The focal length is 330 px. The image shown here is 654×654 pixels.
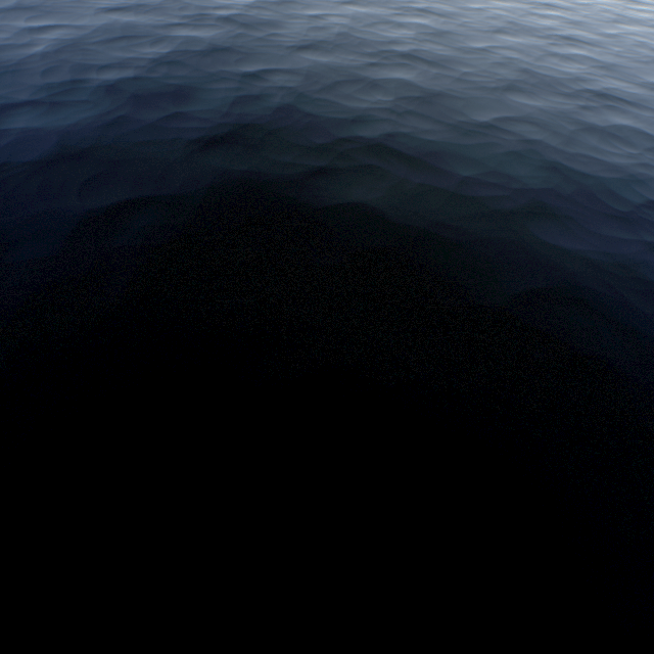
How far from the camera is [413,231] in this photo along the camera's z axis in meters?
17.6

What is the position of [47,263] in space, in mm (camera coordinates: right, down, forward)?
(-12032, -2750, 14078)

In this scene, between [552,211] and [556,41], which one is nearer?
[552,211]

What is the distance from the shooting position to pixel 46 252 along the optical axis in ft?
47.2

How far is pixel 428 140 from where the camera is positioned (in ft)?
77.7

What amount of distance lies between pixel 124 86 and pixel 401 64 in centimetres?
2503

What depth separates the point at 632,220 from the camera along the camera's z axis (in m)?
20.2

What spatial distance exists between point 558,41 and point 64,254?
200 ft

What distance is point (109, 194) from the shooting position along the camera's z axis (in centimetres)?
1702

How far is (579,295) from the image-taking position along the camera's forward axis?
1596 cm

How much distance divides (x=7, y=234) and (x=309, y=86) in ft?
78.3

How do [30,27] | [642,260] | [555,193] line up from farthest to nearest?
[30,27]
[555,193]
[642,260]

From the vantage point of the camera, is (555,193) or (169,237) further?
(555,193)

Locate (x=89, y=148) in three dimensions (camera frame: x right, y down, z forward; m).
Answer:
(-13.93, -10.45, 19.17)

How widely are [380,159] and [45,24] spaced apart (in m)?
34.3

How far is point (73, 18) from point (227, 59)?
16444 mm

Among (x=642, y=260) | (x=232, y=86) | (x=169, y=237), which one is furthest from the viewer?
(x=232, y=86)

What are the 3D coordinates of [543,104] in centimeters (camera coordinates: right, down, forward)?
(1963, -2019, 2970)

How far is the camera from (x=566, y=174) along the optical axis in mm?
22719

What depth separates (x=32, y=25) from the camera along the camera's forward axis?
95.8 ft

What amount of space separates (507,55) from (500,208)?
31039 millimetres

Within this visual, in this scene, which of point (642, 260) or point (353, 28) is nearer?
point (642, 260)

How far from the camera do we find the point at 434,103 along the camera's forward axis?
90.5ft
